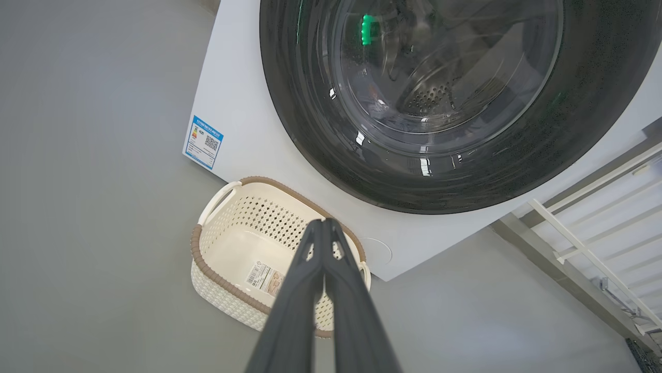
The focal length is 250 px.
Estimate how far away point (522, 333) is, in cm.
86.8
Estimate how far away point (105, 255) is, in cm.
38.2
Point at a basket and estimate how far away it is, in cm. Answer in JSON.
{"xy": [249, 229], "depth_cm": 53.2}
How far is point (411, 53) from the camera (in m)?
0.354
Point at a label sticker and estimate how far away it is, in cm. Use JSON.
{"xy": [205, 138], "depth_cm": 49.8}
